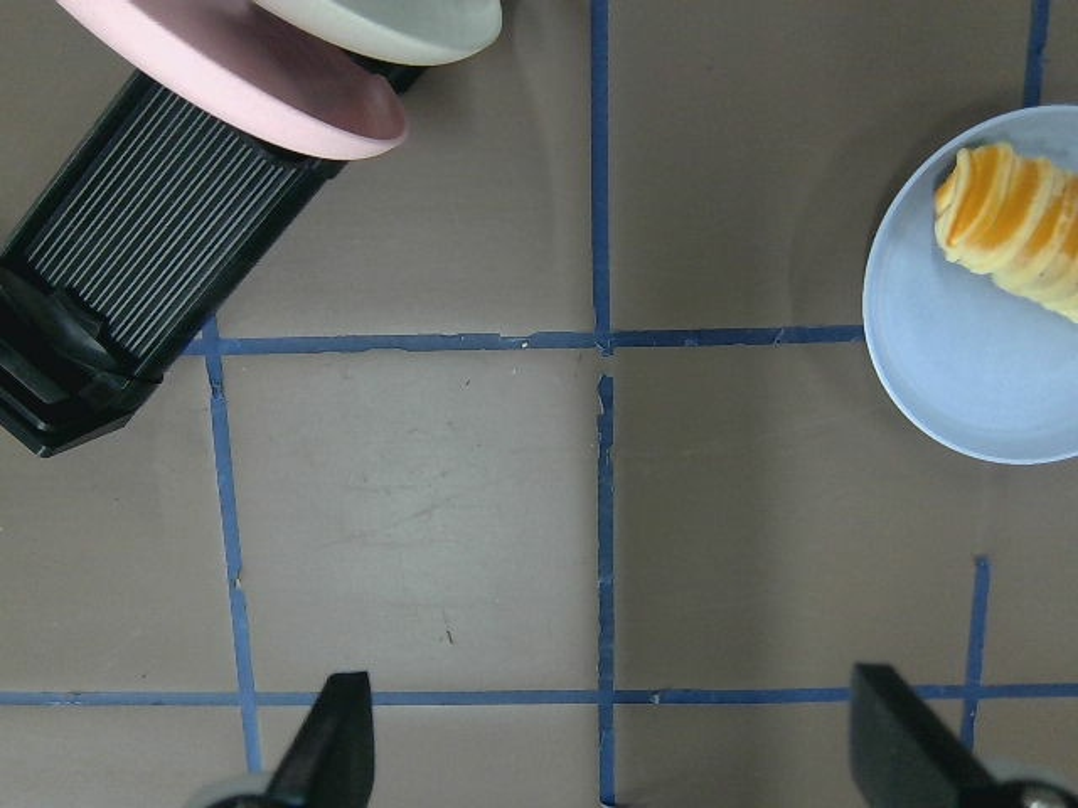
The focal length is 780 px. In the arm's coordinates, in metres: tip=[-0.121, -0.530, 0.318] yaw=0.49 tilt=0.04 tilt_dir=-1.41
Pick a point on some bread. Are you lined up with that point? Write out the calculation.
Bread: pixel (1014, 229)
Spot straight below the gripper: (574, 418)
Offset right in the picture ~ 0.233 m
Offset up in the picture ~ 0.105 m
Picture right, in the arm's axes = (cos(yaw), sin(yaw)) = (cos(0.49), sin(0.49)) = (0.882, 0.471)
Picture up, in the arm's axes = (-sin(yaw), cos(yaw)) = (-0.471, 0.882)
Move = offset right * picture right + offset up * picture up = 0.233 * (0.882, 0.471) + 0.105 * (-0.471, 0.882) = (0.156, 0.202) m
Target = tip + move = (-0.121, -0.530) + (0.156, 0.202) = (0.035, -0.328) m
Distance to move = sqrt(0.156**2 + 0.202**2) = 0.255 m
Lined up (within 0.02 m)? 0.255 >= 0.02, so no
